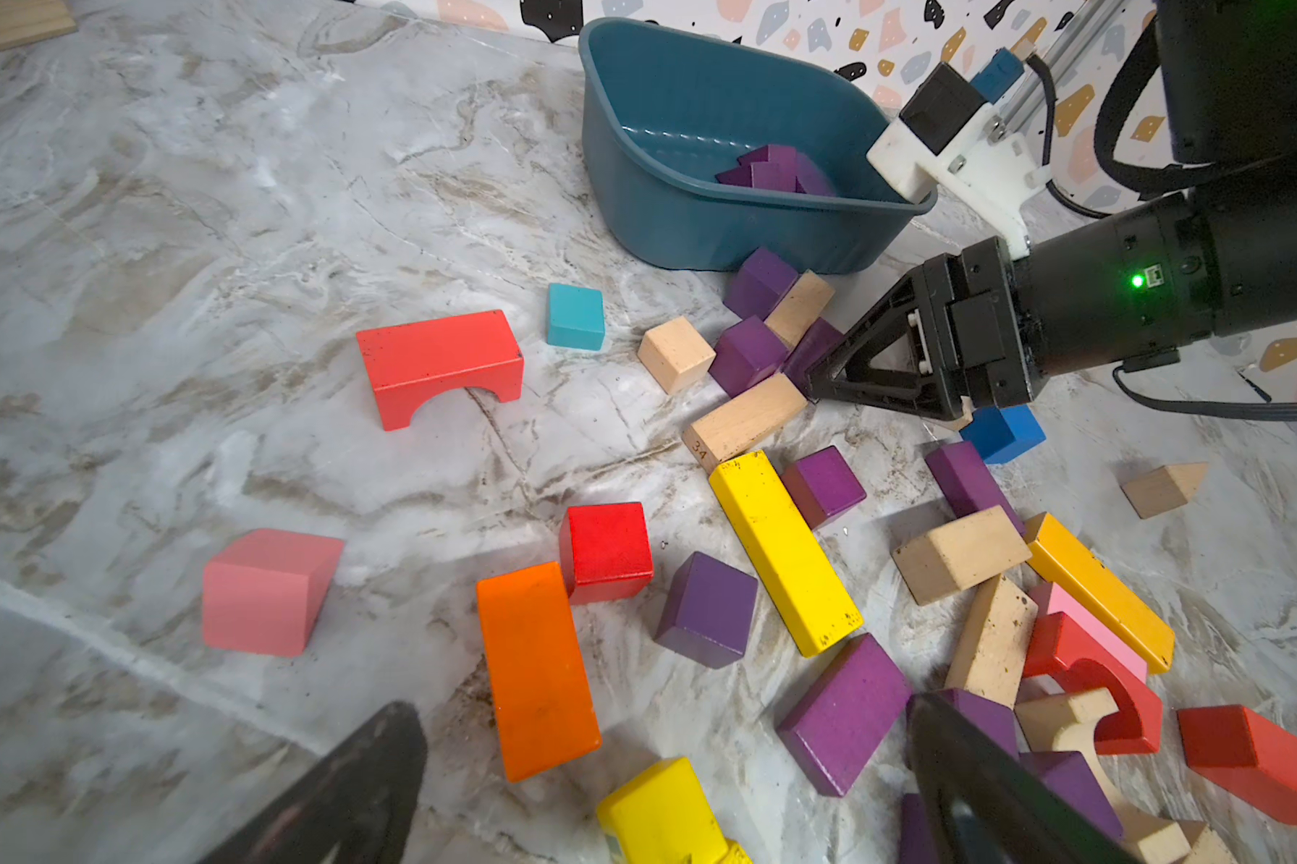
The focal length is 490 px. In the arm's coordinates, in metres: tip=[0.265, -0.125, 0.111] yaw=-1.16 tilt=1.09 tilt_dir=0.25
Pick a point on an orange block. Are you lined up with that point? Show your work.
Orange block: pixel (538, 674)
Where the gripper would land if it went straight down: (600, 743)
Error right in the picture ≈ -0.021 m
Error up in the picture ≈ 0.018 m
Picture right, in the arm's axes = (cos(yaw), sin(yaw)) = (cos(-1.16), sin(-1.16)) = (0.399, -0.917)
Picture up, in the arm's axes = (-sin(yaw), cos(yaw)) = (0.917, 0.399)
Move = error right * picture right + error up * picture up = -0.021 * (0.399, -0.917) + 0.018 * (0.917, 0.399) = (0.008, 0.026) m
Target = tip + move = (0.265, -0.125) + (0.008, 0.026) = (0.273, -0.099) m
Distance to move = sqrt(0.008^2 + 0.026^2) = 0.027 m
Lined up (within 0.02 m)? 0.027 >= 0.02, so no
